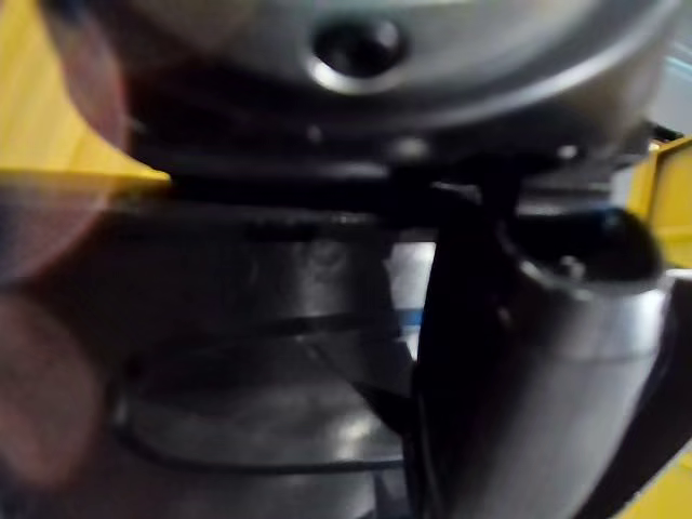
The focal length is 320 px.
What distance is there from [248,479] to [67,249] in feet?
0.30

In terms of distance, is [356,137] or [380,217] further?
[380,217]

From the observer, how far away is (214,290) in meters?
0.09

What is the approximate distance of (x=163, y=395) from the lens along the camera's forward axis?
98 millimetres

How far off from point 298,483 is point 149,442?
5.2 centimetres

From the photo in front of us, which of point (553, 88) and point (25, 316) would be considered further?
point (25, 316)

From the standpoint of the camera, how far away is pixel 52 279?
0.09 m

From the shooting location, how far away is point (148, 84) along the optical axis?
47 millimetres

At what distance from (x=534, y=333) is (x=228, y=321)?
0.08 m

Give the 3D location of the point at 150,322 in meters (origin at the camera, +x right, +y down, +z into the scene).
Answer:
(-0.058, 0.013, 0.090)

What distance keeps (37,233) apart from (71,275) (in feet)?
0.04

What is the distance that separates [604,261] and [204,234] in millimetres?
82

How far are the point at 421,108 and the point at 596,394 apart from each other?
4.8cm

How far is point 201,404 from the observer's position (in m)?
0.10

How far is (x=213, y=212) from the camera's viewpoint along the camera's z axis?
0.08 metres

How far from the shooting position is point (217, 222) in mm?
79

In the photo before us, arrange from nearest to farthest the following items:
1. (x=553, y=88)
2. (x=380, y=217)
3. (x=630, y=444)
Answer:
1. (x=553, y=88)
2. (x=380, y=217)
3. (x=630, y=444)

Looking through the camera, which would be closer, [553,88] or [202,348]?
[553,88]

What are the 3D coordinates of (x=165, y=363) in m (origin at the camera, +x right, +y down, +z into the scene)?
(-0.057, 0.025, 0.095)

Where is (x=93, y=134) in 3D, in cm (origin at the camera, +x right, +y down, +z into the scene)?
(-8.6, -4.6, 10.3)

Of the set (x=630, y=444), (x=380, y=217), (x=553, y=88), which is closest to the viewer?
(x=553, y=88)

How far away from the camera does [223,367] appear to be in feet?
0.32

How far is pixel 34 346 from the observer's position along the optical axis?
0.09 metres
